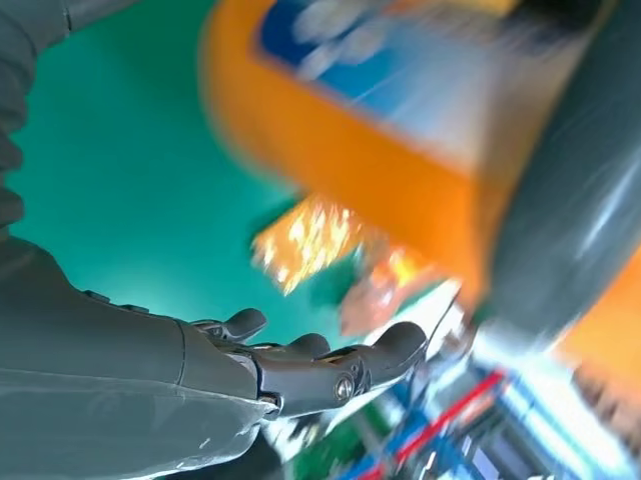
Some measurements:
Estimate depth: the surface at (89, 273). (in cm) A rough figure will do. Approx. 35 centimetres
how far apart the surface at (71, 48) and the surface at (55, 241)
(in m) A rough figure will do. Approx. 0.14 metres
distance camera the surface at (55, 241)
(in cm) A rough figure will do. Approx. 31 centimetres
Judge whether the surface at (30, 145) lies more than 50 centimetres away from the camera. Nope
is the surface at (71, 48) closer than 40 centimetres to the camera Yep
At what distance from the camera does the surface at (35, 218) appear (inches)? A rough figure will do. Approx. 12 inches
